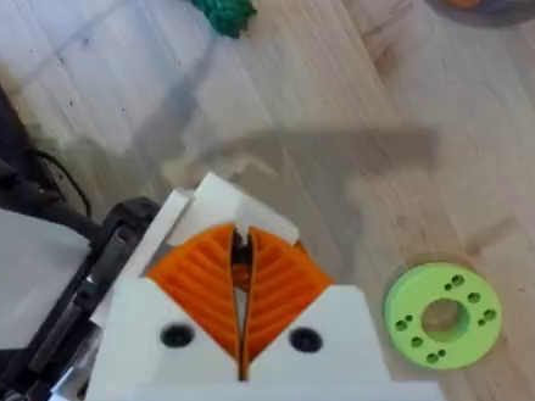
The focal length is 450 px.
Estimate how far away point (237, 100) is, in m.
0.38
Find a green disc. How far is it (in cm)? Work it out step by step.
Location: (444, 308)
Opposite edges: (384, 316), (501, 316)
Apparent size = 501 − 384 = 117 px
Actual size ≈ 9.1 cm
Distance = focal length × actual size ÷ apparent size = 450 × 9.1 ÷ 117 = 35.0 cm
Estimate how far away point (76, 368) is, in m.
0.23
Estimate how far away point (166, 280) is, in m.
0.14
